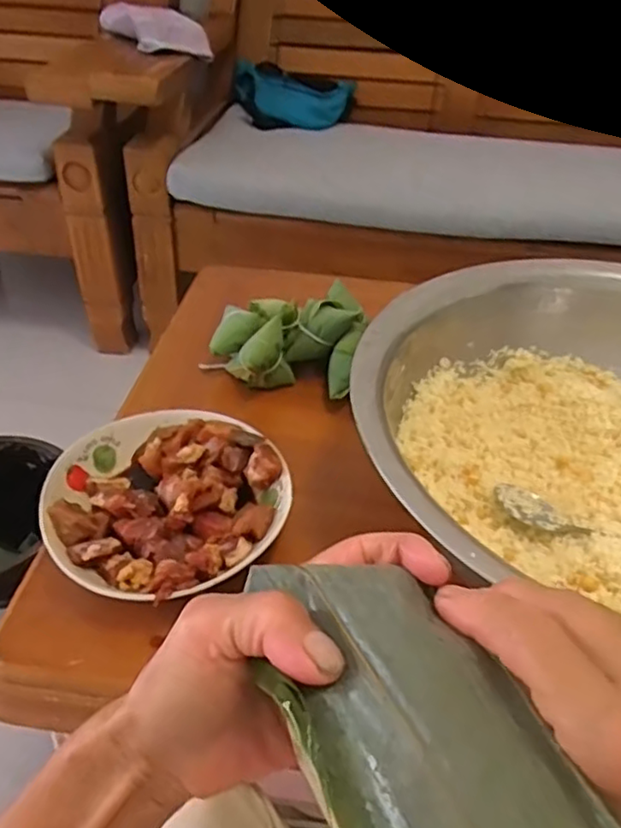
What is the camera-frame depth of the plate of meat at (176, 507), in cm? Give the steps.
Opposite edges: (38, 505), (290, 505)
True size across the view ≈ 18.9 cm
Size in the image = 290 - 38 = 252 px
Focal length ≈ 650 px
Depth = focal length · true size / size in the image = 650 · 18.9 / 252 = 48.7 cm
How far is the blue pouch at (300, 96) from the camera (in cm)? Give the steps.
Opposite edges: (233, 84), (349, 111)
True size across the view ≈ 26.6 cm
Size in the image = √((349 - 233)² + (111 - 84)²) = 119 px
Depth = focal length · true size / size in the image = 650 · 26.6 / 119 = 145.3 cm
